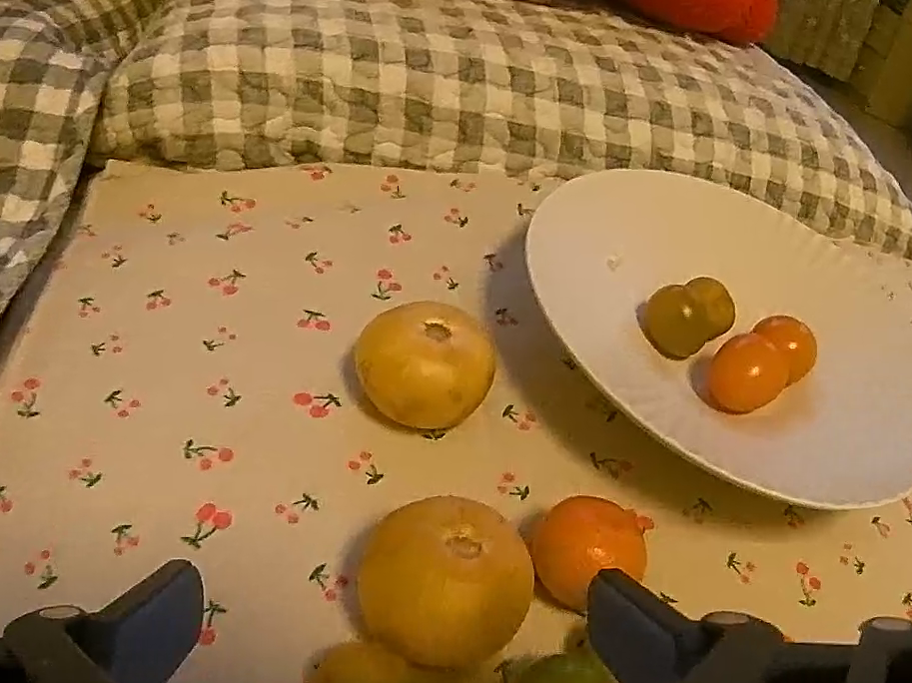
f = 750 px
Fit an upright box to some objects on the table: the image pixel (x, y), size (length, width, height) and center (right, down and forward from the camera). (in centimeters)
1. yellow round fruit: [444, 582]; [4.8, 4.3, 3.8]; [-0.4, 7.5, 20.9] cm
2. yellow round fruit: [425, 365]; [4.7, 3.9, 3.4]; [-1.3, 1.4, 27.4] cm

